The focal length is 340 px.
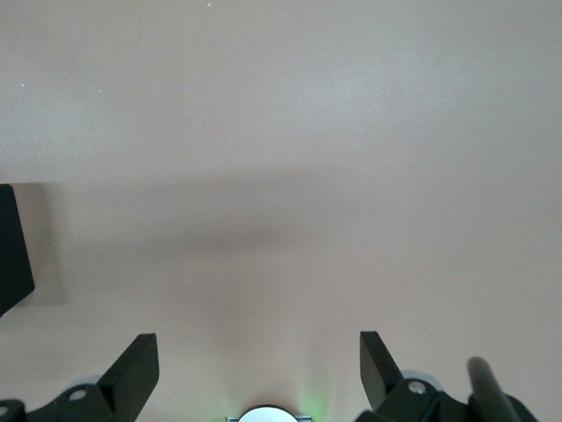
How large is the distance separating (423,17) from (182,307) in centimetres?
68.2

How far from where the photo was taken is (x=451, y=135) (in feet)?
1.93

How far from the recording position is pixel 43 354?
74.3 centimetres

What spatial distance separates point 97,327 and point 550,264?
2.974ft

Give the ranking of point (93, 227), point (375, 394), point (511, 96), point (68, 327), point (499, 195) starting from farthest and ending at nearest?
point (68, 327) → point (93, 227) → point (499, 195) → point (511, 96) → point (375, 394)

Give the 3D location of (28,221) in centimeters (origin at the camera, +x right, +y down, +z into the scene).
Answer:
(-49.6, 2.1, 67.1)

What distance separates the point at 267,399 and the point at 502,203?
24.10 inches

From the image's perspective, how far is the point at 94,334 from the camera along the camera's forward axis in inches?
28.49

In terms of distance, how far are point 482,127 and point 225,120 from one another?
0.44m

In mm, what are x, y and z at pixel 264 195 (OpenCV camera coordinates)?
(-31, -28, 633)

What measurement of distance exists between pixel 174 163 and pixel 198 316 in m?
0.31

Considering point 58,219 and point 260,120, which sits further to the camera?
point 58,219

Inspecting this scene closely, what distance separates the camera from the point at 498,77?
0.56 meters

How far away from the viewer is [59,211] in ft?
2.18

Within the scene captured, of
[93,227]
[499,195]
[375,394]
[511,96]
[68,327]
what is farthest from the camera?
[68,327]

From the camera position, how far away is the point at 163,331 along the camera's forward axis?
28.04 inches

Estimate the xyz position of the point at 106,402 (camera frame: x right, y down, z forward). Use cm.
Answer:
(-5.5, 6.1, 10.8)

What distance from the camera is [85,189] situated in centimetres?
65.0

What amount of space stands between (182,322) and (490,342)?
24.47 inches

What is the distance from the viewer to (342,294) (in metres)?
0.67

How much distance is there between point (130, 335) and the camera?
2.360 feet

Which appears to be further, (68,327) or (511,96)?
(68,327)

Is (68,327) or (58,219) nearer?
(58,219)
